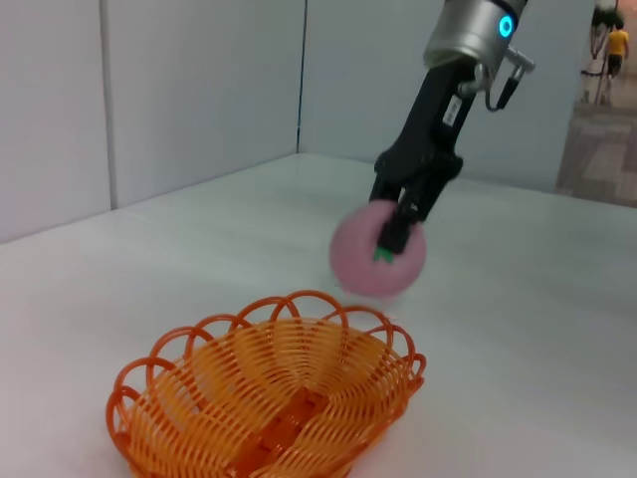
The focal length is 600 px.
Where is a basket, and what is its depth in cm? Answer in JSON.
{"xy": [270, 399], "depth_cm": 31.1}
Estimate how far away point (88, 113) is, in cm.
55.5
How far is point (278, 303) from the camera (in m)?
0.349
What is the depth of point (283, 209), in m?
0.651
